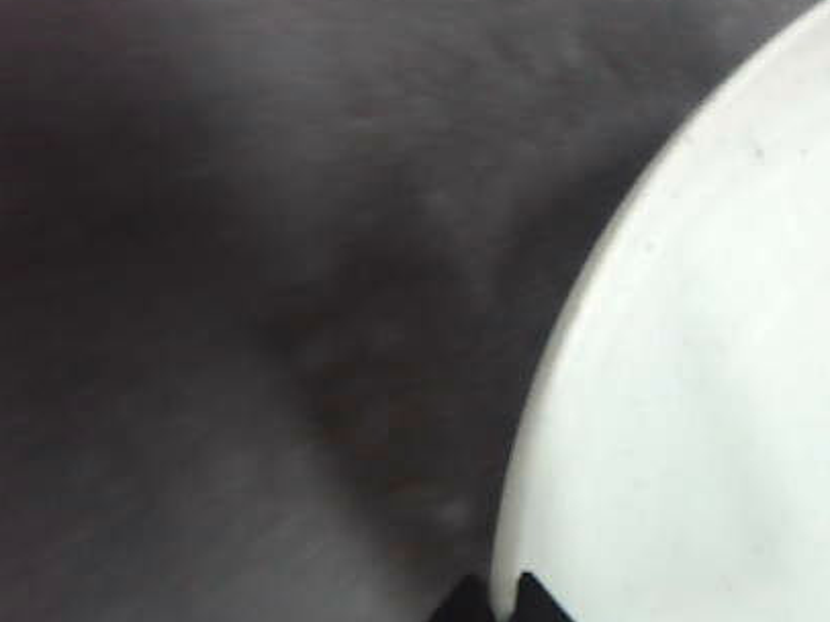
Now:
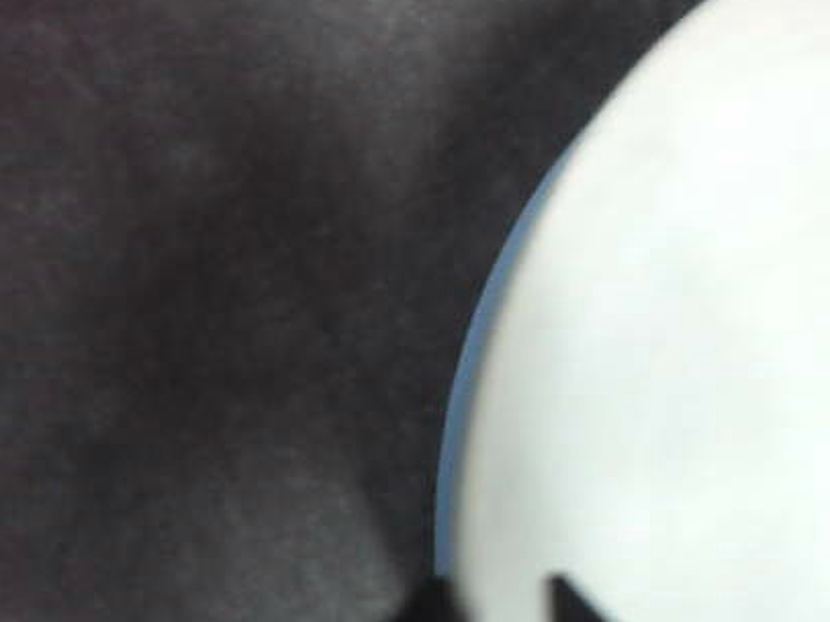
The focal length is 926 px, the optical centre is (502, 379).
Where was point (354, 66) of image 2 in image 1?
[533, 160]
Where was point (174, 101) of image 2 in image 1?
[434, 171]
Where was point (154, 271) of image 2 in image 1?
[419, 264]
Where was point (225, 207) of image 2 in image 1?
[459, 232]
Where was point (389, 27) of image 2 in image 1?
[553, 140]
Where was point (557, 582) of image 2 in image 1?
on the gripper
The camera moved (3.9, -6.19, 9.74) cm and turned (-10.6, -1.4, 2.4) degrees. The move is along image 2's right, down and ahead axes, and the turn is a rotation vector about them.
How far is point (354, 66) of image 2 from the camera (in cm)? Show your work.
Match in image 1: (533, 160)
Lens distortion: small
Without the rotation = (533, 160) rotated by (10.6, 1.4, -2.4) degrees = (545, -33)
Shift in x = 545 - 354 = 191 px
Pixels from centre = 545 - 502 = 43 px
Depth = (focal length · move right - pixels from centre · move ahead) / shift = (926 · 3.9 - 43 · 9.74) / 191 = (3611.4 - 418.82) / 191 = 3192.58 / 191 = 16.7 cm
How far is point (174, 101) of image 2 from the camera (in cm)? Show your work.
Match in image 1: (434, 171)
Lens distortion: small
Without the rotation = (434, 171) rotated by (10.6, 1.4, -2.4) degrees = (440, -16)
Shift in x = 440 - 174 = 266 px
Pixels from centre = 440 - 502 = -62 px
Depth = (focal length · move right - pixels from centre · move ahead) / shift = (926 · 3.9 - (-62) · 9.74) / 266 = (3611.4 - (-603.88)) / 266 = 4215.28 / 266 = 15.8 cm
